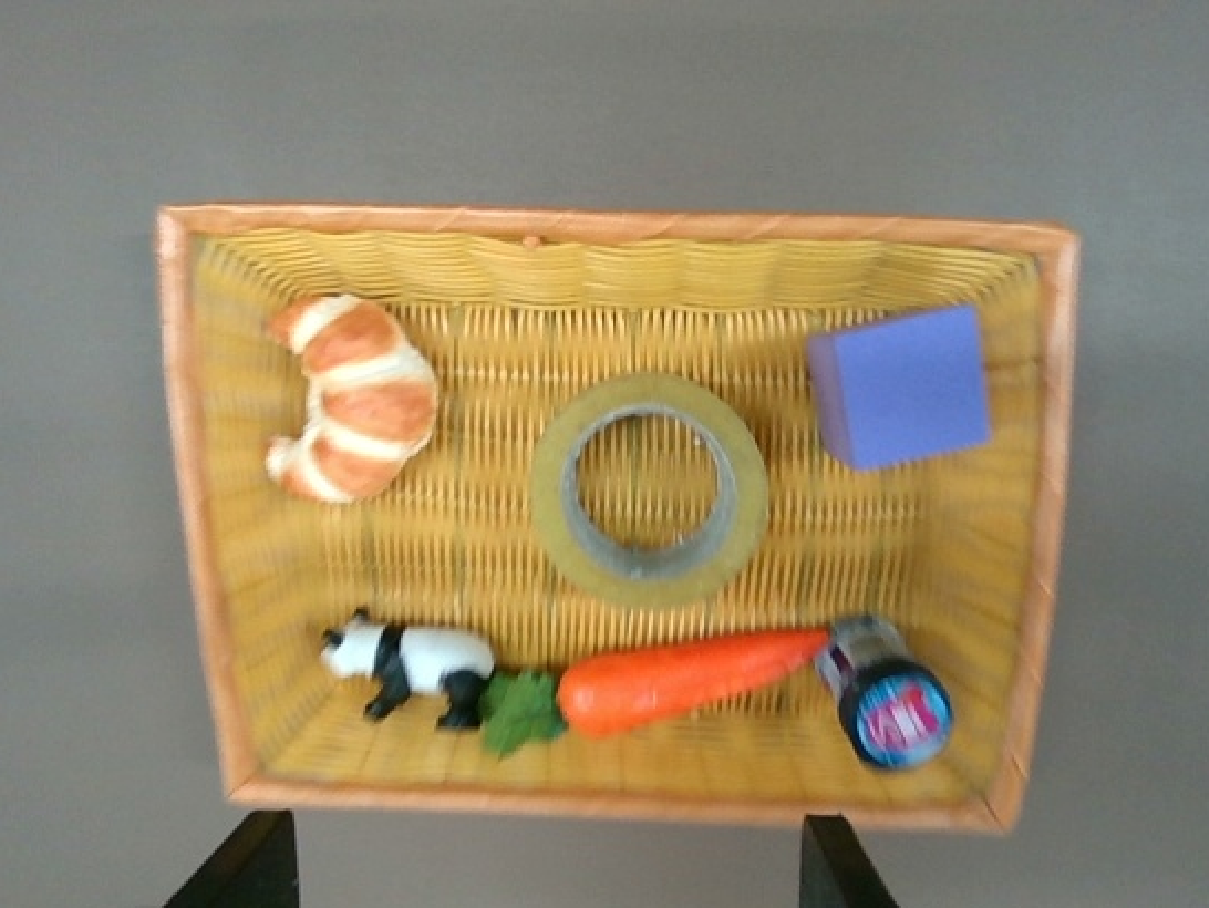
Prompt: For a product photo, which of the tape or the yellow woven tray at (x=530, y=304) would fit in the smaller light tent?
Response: the tape

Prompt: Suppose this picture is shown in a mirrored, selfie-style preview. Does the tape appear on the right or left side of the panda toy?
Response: left

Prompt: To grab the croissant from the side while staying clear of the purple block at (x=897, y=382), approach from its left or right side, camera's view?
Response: left

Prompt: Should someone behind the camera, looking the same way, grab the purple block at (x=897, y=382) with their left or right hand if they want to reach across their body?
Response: left

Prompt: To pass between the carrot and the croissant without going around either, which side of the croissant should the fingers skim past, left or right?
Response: right

